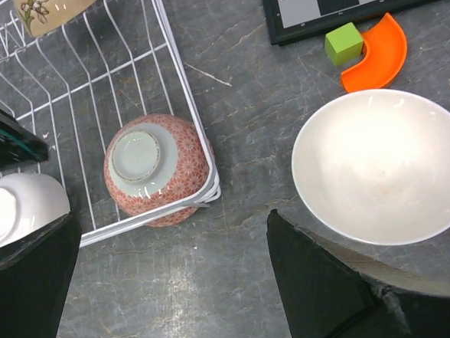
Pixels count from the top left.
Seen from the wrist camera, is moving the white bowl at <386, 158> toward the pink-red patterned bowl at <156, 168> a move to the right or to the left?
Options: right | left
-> left
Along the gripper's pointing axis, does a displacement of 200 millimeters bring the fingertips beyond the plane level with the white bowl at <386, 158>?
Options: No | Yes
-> Yes
